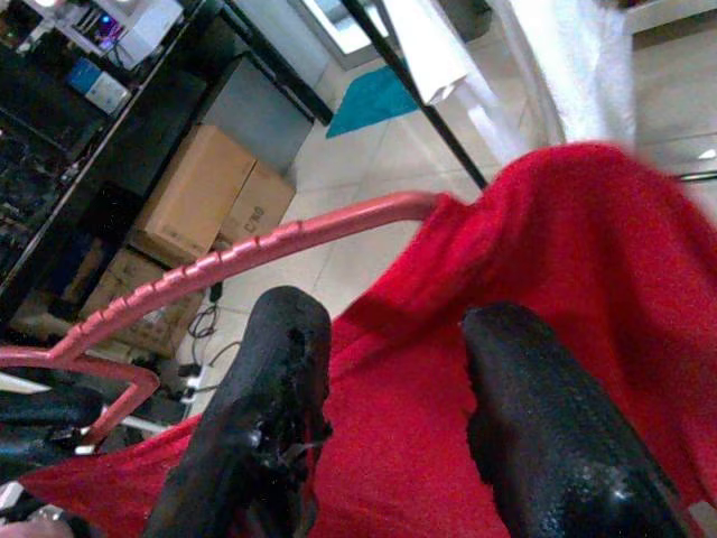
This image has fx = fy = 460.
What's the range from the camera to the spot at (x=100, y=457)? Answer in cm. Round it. 22 centimeters, roughly.
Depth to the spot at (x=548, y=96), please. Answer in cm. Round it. The spot at (x=548, y=96) sits about 66 centimeters away.
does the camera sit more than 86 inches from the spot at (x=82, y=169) No
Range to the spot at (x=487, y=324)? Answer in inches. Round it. The spot at (x=487, y=324) sits about 3 inches away.
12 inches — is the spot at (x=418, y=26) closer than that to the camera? No
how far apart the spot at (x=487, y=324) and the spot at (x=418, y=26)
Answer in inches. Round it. approx 21 inches
